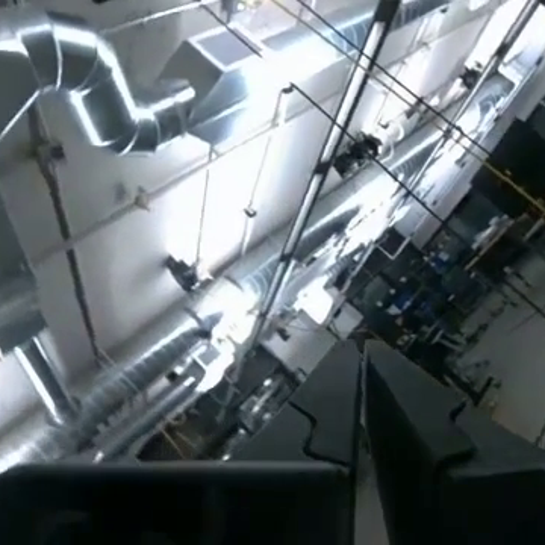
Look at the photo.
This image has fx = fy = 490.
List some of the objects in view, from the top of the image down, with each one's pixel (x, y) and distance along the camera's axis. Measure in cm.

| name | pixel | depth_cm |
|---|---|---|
| silver metal duct | [235, 77] | 278.6 |
| metal pipe | [177, 392] | 488.0 |
| metal pipe | [59, 406] | 396.7 |

